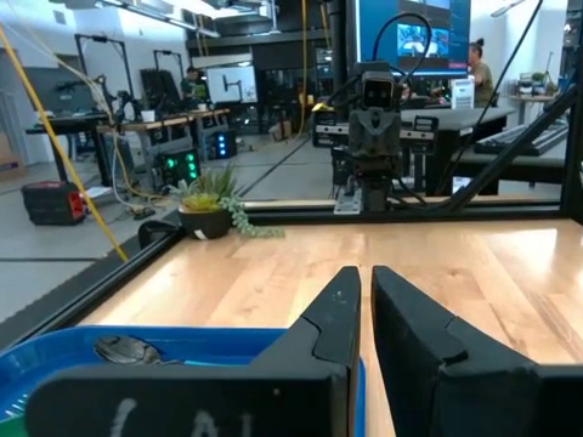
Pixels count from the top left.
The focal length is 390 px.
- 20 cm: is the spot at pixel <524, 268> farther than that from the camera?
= yep
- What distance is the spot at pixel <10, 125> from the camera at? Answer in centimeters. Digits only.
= 548.6
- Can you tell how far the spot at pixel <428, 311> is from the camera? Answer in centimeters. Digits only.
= 7.5
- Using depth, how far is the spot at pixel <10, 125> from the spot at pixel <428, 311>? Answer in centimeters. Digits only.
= 665.8
